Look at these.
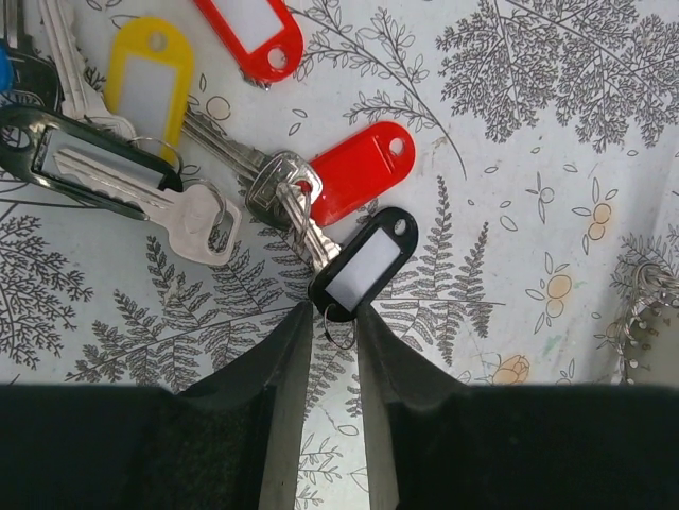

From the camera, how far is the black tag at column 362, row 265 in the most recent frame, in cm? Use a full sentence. The black tag at column 362, row 265 in the most recent frame sits 14.8 cm from the camera.
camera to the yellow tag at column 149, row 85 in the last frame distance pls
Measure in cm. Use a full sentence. Relative to the camera, the yellow tag at column 149, row 85 in the last frame sits at a depth of 11.9 cm.
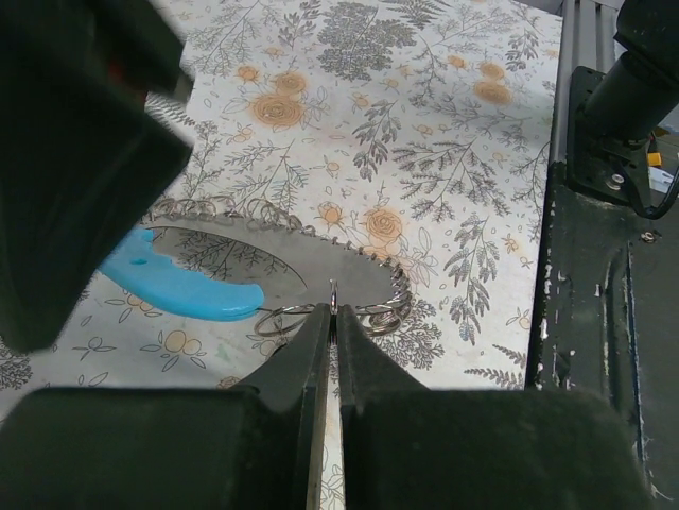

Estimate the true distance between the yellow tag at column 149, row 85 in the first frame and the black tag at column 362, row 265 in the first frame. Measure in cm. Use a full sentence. In the real scene, the yellow tag at column 149, row 85 in the first frame and the black tag at column 362, row 265 in the first frame are separated by 8.7 cm, point to point.
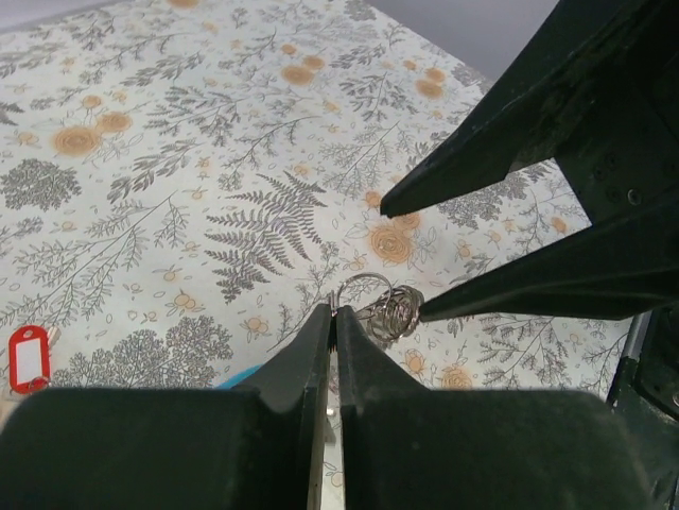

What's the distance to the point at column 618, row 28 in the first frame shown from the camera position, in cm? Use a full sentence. The z-distance from the camera to the point at column 618, row 28 in the first frame shown is 16.1 cm.
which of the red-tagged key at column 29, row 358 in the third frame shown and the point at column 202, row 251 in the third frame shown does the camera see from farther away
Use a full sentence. Of the red-tagged key at column 29, row 358 in the third frame shown and the point at column 202, row 251 in the third frame shown, the one farther from the camera is the point at column 202, row 251 in the third frame shown.
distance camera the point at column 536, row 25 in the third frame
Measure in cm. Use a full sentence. In camera coordinates, the point at column 536, row 25 in the third frame has a depth of 58.6 cm.
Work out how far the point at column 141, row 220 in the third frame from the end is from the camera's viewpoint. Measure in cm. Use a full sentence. The depth at the point at column 141, row 220 in the third frame from the end is 12.5 cm.
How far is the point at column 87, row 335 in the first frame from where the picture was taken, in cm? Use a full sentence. The point at column 87, row 335 in the first frame appears at a camera distance of 13.2 cm.
